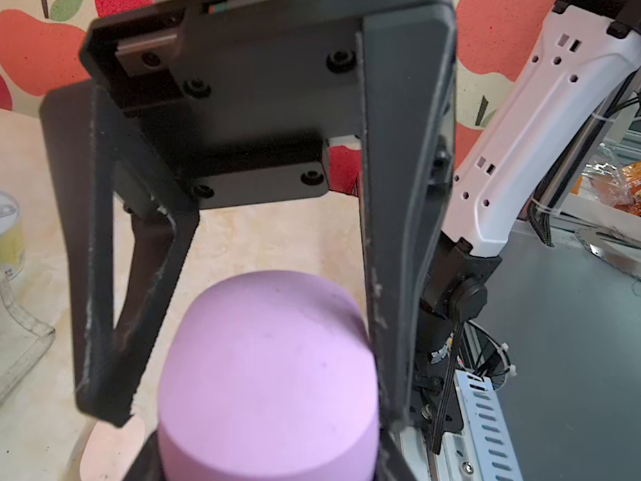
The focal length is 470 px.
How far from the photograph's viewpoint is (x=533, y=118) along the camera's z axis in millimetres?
371

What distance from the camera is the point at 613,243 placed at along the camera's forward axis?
2.667 feet

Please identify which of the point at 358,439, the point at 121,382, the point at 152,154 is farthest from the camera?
the point at 152,154

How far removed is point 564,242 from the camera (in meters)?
0.796

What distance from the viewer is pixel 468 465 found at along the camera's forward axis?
0.457 m

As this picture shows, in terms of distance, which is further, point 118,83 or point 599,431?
point 599,431

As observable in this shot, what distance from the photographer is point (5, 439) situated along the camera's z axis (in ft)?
1.152

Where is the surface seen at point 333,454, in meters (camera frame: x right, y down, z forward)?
(0.001, 0.032, 0.080)

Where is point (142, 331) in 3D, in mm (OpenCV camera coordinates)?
(-46, 21, 117)

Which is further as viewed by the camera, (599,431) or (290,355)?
(599,431)

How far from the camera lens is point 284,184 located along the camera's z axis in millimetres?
140

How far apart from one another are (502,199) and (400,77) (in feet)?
1.078

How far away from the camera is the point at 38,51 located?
671mm

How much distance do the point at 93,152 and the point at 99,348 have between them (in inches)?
1.67

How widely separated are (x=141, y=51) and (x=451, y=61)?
0.077 meters

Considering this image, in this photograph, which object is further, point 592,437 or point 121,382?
point 592,437

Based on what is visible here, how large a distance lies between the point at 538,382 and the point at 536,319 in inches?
4.05

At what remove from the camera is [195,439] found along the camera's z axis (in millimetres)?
80

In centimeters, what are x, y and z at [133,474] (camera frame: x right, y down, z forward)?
(-3.2, 3.7, 8.0)

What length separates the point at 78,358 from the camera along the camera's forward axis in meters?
0.097

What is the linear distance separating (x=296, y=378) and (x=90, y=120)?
0.245 feet

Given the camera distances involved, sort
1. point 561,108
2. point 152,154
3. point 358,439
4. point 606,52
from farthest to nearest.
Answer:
point 561,108, point 606,52, point 152,154, point 358,439

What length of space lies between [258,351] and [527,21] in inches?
27.78
